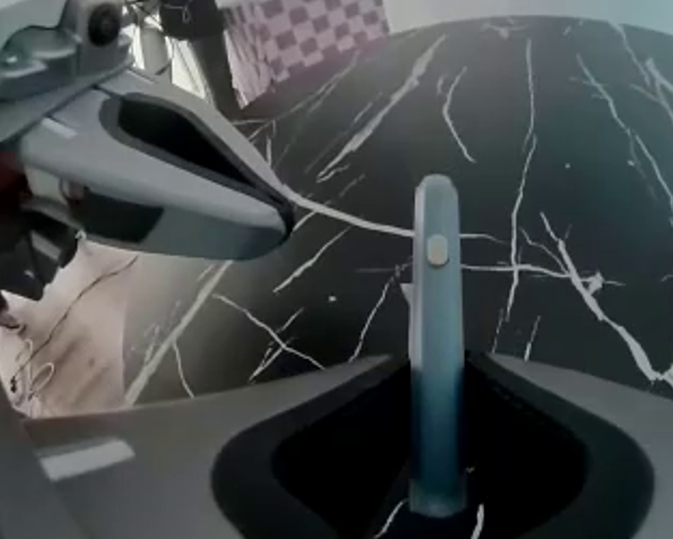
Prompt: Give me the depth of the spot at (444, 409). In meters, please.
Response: 0.100

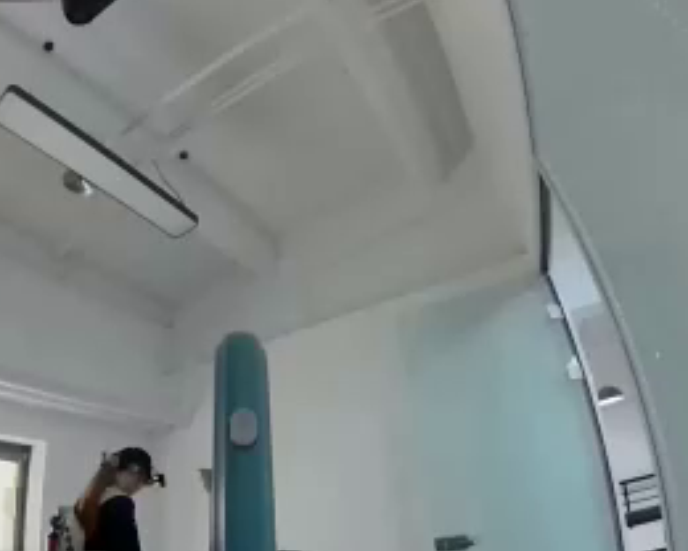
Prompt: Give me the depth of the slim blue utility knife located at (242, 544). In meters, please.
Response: 0.076

